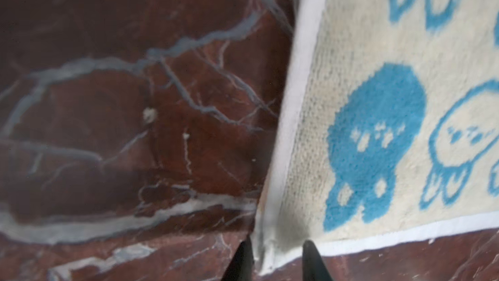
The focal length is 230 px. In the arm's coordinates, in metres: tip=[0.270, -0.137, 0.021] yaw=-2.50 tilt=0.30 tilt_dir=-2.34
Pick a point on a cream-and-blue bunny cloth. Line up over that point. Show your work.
Cream-and-blue bunny cloth: at (441, 126)
Going straight down, the gripper lands at: (270, 242)
Error right in the image ≈ 0.079 m
Error up in the image ≈ 0.044 m
Image right, in the arm's axes = (cos(yaw), sin(yaw)) = (cos(-2.50), sin(-2.50)) = (-0.801, -0.598)
Image up, in the arm's axes = (-sin(yaw), cos(yaw)) = (0.598, -0.801)
Move = error right × image right + error up × image up = 0.079 × (-0.801, -0.598) + 0.044 × (0.598, -0.801) = (-0.037, -0.082) m
Goal = tip + move = (0.270, -0.137) + (-0.037, -0.082) = (0.233, -0.219) m
Distance to move = √((-0.037)² + (-0.082)²) = 0.090 m
Already lined up (within 0.02 m)? 0.090 ≥ 0.02, so no
